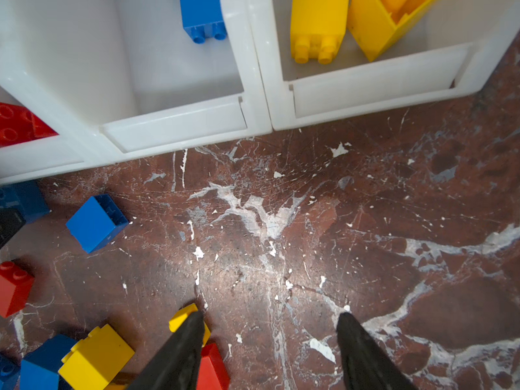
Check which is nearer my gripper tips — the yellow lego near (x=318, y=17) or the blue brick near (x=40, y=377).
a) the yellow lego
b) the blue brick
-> a) the yellow lego
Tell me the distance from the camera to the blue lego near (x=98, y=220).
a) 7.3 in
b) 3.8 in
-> a) 7.3 in
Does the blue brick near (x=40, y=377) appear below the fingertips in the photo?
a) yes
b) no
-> a) yes
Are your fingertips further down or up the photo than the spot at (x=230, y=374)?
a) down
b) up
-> b) up
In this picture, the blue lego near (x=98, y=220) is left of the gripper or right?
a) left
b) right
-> a) left
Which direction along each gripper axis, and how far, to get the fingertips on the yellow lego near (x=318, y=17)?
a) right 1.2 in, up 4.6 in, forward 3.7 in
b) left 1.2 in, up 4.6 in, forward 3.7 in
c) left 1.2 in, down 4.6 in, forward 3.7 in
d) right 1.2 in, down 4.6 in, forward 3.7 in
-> a) right 1.2 in, up 4.6 in, forward 3.7 in
